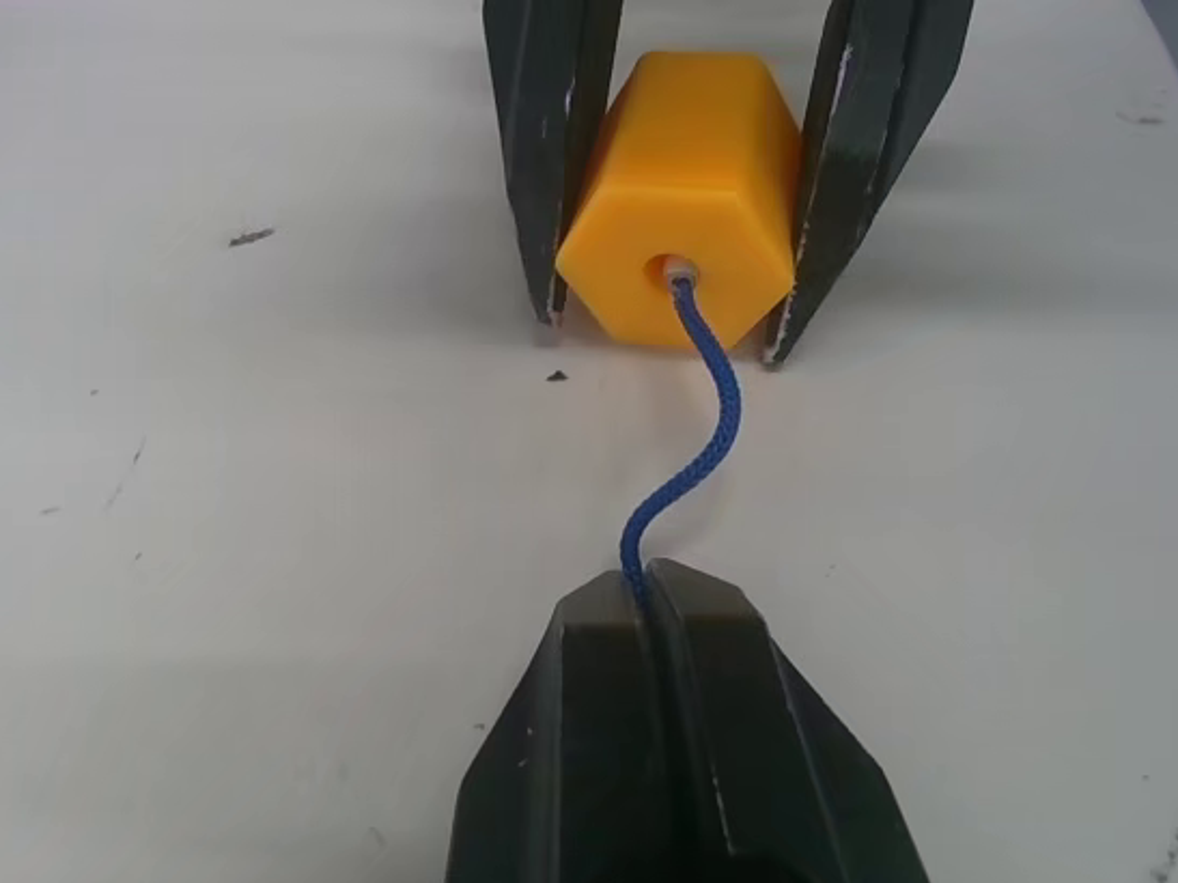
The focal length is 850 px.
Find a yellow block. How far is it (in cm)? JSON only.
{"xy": [696, 160], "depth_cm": 10.1}
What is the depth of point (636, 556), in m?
0.102
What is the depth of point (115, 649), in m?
0.102
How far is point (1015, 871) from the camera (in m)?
0.084
